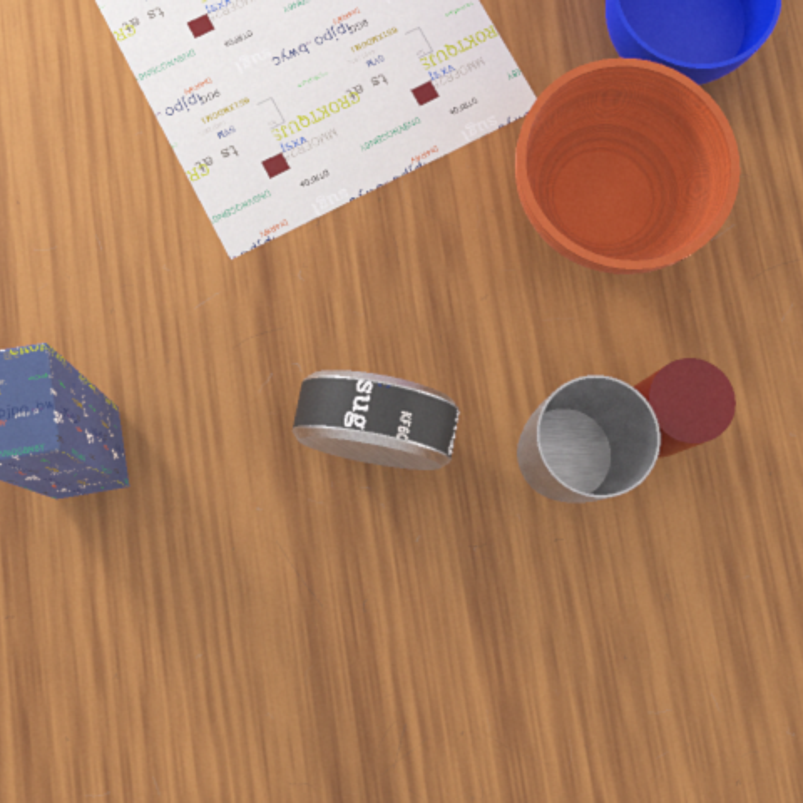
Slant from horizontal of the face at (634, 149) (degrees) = 45
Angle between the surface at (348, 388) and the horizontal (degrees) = 24
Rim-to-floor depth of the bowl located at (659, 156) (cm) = 5.3
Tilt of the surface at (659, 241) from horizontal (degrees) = 54
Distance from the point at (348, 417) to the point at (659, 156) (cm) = 25.8
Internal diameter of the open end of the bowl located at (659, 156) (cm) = 11.2
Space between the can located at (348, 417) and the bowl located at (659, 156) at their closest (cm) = 10.3
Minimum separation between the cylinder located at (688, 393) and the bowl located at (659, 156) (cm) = 5.1
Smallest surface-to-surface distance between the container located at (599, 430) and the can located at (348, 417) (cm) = 3.7
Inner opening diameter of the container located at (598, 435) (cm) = 5.9
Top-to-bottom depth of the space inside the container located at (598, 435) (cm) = 7.2
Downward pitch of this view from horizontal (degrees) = 79
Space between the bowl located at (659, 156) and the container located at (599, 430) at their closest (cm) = 6.4
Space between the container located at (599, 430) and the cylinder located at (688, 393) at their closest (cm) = 0.5
